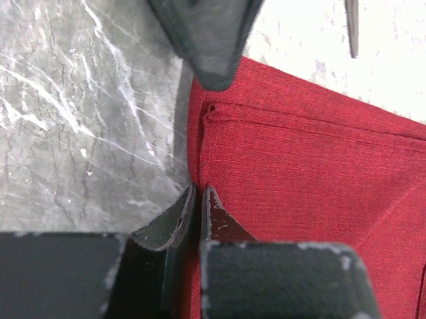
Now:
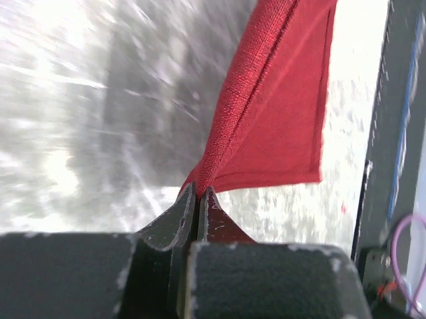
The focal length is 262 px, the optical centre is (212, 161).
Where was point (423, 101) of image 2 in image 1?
out of view
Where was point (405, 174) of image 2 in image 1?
out of view
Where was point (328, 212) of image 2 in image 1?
out of view
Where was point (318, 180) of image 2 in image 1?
out of view
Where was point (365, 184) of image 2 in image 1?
out of view
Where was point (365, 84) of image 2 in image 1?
out of view
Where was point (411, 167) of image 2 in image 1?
out of view
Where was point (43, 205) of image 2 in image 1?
out of view
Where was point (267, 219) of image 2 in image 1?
out of view
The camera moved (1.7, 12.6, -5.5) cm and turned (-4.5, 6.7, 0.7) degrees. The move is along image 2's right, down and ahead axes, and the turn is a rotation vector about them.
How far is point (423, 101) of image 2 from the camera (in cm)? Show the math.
In image 1: out of view, so can't triangulate
Depth by eye ≈ 39.0 cm
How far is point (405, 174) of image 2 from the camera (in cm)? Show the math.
In image 1: out of view, so can't triangulate
Depth by eye ≈ 38.5 cm
